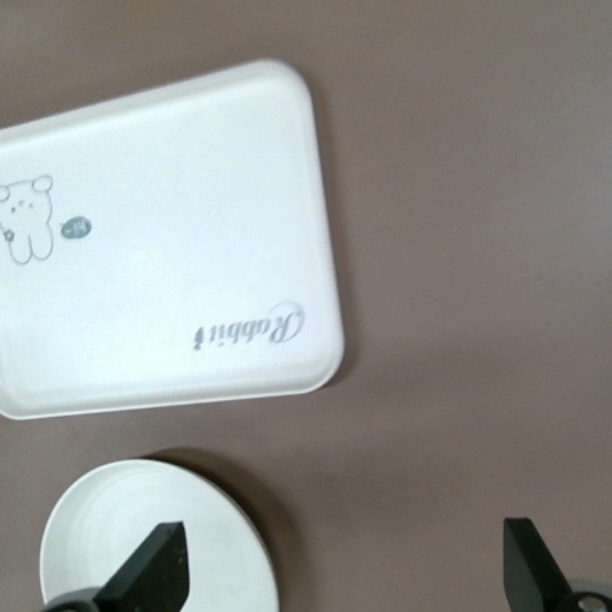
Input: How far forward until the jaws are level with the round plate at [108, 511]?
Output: Moving straight along its axis, the tool tip reaches the level of the round plate at [108, 511] after 23.8 cm.
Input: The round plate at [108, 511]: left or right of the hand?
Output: The lateral correction needed for the round plate at [108, 511] is to the left.
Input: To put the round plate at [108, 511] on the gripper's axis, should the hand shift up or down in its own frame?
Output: In the gripper's own frame, pointing straight at the round plate at [108, 511] requires the gripper to move down.
